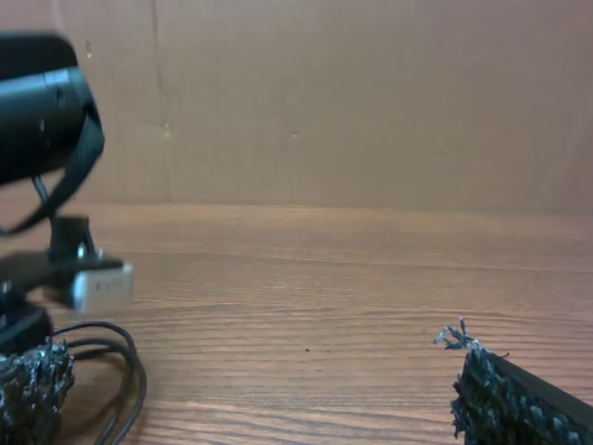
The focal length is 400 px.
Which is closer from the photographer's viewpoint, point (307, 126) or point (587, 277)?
point (587, 277)

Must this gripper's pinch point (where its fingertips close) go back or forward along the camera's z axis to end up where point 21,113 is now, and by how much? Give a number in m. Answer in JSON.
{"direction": "forward", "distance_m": 0.072}

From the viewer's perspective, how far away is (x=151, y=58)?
54.4 cm

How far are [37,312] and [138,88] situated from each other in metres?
0.459

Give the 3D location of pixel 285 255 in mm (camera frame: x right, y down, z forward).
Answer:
(-14, 40, 496)

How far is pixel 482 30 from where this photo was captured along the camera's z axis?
540mm

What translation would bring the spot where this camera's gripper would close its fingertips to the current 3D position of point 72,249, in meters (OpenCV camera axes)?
(-0.132, -0.018, 0.143)

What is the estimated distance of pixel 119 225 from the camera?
551 mm

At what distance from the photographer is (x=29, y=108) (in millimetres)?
169

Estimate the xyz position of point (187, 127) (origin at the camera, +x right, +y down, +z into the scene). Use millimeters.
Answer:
(-163, -141, 586)

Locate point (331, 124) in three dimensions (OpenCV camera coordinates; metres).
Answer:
(0.050, -0.143, 0.588)

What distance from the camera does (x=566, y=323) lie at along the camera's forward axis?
40.4 centimetres

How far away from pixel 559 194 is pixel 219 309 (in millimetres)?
552

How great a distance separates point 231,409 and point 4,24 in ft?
1.937

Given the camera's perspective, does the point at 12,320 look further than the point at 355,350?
No

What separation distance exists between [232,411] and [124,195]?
0.447 metres

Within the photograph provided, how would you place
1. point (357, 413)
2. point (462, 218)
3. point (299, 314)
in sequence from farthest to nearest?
point (462, 218)
point (299, 314)
point (357, 413)

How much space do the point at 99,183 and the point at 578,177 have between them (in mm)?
739

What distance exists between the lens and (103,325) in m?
0.363

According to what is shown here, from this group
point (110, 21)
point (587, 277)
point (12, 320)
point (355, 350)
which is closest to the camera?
point (12, 320)

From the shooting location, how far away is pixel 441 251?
523 mm

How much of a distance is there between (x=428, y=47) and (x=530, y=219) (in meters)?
0.297

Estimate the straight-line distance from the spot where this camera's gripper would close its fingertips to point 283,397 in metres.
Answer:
0.233

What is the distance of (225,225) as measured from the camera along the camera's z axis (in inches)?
22.20

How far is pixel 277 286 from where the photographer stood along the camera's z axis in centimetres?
43.7

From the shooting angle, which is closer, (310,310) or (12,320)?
(12,320)

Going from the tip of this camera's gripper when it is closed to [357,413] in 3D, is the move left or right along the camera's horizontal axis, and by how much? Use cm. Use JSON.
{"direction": "right", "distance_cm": 5.1}
